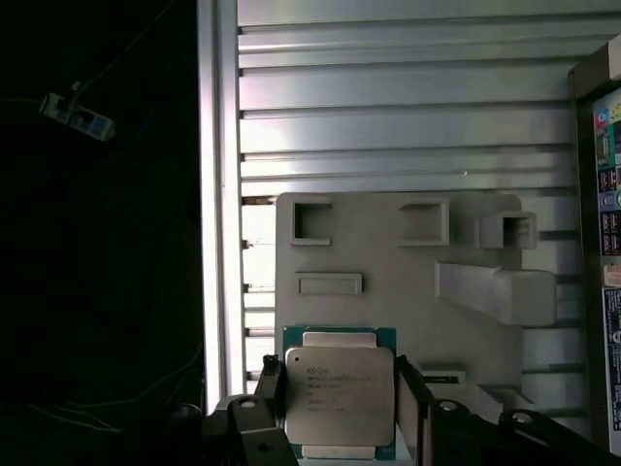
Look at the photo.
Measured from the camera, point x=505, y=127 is 34.4 centimeters away.
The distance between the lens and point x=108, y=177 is 118.8 centimeters.
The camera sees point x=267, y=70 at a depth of 35.4 centimeters.
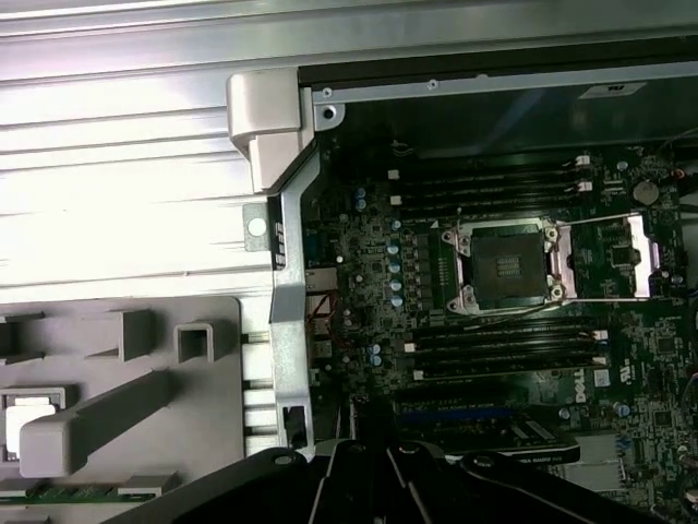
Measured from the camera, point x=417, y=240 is 34.2 centimeters away.
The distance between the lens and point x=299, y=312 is 20.2 centimeters.
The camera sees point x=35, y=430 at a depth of 22.6 centimeters.
